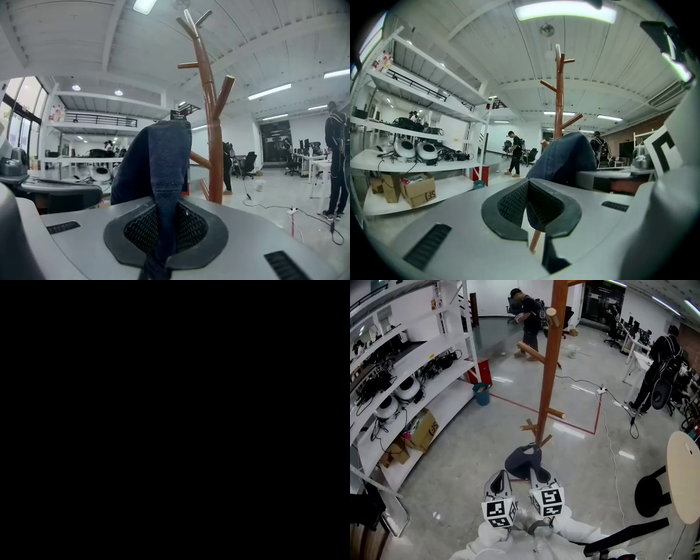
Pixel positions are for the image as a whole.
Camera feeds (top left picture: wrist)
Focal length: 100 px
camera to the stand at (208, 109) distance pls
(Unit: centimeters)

The camera is 22.7 centimeters from the stand at (208, 109).

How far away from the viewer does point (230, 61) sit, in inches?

59.7 inches, roughly.

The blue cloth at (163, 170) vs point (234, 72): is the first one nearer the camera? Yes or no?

yes

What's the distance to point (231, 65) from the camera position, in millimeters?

Roughly 1785 millimeters from the viewpoint.

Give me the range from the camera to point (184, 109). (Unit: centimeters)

About 524.1 centimeters from the camera.

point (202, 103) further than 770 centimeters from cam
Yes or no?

no

